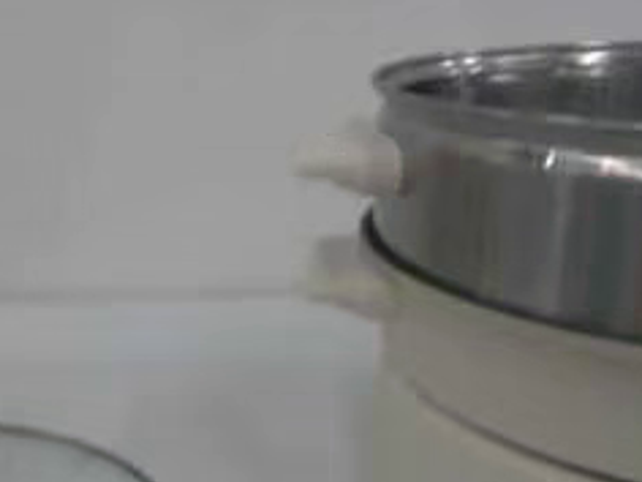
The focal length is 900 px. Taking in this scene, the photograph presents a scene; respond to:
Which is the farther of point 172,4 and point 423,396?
point 172,4

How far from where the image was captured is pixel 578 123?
31.5 cm

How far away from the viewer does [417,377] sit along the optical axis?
399 mm

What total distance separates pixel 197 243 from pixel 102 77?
16.0 centimetres

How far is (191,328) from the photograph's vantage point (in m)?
0.70

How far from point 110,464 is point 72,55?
0.35 metres

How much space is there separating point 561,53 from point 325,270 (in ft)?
0.62

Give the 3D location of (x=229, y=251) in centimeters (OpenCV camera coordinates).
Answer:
(-8.0, 0.9, 76.8)

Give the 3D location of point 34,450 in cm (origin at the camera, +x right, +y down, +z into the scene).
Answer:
(-17.6, 12.9, 52.6)

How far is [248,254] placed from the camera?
0.77 meters

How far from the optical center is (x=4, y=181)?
2.371 feet

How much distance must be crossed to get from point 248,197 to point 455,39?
0.20m

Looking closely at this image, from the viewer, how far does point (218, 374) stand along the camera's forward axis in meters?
0.64

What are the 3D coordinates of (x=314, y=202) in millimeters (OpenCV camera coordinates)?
(-9, -31, 767)

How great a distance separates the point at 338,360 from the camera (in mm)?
662

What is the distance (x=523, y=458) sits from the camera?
1.175ft

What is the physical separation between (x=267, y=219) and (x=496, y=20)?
0.761 feet

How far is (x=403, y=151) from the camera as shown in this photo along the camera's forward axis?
379 millimetres

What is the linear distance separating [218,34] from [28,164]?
189 millimetres
